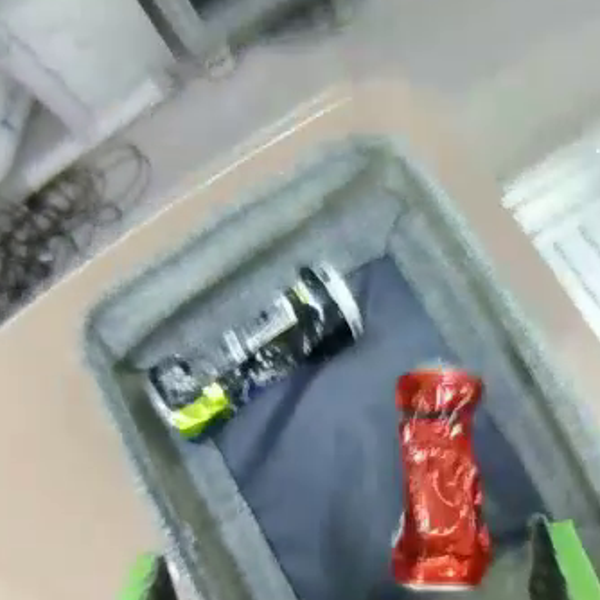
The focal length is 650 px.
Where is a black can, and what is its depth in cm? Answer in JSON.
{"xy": [261, 351], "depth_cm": 38.4}
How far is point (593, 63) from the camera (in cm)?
133.0
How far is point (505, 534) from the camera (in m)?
0.38
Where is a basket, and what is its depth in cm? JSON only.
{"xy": [135, 394], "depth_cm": 39.3}
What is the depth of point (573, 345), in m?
0.39
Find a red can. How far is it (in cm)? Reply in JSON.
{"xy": [439, 473], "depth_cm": 34.5}
